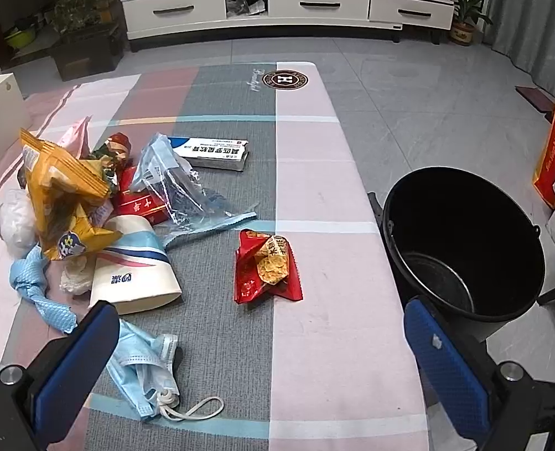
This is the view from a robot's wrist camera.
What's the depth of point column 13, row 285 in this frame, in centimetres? From the viewpoint of this photo, point column 13, row 285 is 28.4 centimetres away.
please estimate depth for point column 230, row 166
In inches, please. The estimated depth of point column 230, row 166 from the camera is 16.5 inches.
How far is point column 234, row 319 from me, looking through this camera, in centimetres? Along the camera's viewing axis, point column 234, row 319 is 29.6 centimetres out.
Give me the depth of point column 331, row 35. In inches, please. Along the camera's viewing axis, point column 331, row 35 is 78.9 inches out.
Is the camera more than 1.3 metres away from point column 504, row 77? Yes.
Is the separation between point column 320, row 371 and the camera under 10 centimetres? No.
